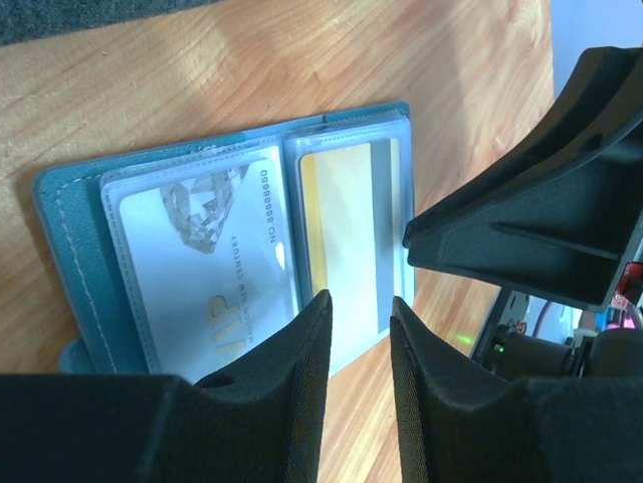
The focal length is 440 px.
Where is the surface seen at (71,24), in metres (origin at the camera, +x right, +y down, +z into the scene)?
(-0.049, -0.043, 0.090)

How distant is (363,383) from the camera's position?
0.742 ft

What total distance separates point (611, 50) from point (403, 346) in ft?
0.531

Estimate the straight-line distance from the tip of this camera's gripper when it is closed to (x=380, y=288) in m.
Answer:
0.050

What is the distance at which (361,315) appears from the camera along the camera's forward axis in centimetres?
19.2

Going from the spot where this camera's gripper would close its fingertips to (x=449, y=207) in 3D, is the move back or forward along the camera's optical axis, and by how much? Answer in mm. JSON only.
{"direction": "forward", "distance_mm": 38}

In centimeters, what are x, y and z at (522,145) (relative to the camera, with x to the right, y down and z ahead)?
(9.0, -4.3, 18.6)

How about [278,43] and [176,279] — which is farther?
[278,43]

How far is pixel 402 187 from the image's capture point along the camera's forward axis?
0.616 ft

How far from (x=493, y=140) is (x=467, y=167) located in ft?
0.164

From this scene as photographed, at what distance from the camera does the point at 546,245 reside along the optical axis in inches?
6.69

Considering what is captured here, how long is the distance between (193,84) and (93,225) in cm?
4.9

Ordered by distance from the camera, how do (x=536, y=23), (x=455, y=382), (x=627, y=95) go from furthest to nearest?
1. (x=536, y=23)
2. (x=627, y=95)
3. (x=455, y=382)

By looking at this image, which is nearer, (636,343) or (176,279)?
(176,279)

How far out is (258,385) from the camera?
73 millimetres

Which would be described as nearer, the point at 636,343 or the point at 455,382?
the point at 455,382

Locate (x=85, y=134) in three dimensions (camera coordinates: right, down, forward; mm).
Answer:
(-56, -26, 109)

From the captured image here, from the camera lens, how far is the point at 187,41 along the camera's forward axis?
0.409 ft

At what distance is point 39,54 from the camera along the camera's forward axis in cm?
10.0

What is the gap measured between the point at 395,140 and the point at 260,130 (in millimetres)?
61

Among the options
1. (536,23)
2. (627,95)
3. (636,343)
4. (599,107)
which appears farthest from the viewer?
(536,23)

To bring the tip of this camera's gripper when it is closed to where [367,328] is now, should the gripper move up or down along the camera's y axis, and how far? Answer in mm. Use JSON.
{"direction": "down", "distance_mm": 20}

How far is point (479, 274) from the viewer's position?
17.6 centimetres

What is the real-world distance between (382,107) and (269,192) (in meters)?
0.084

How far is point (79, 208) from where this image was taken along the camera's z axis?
0.348ft

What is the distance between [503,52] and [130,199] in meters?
0.293

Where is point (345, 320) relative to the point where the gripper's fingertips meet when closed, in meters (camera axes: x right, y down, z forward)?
(-0.003, 0.014, 0.036)
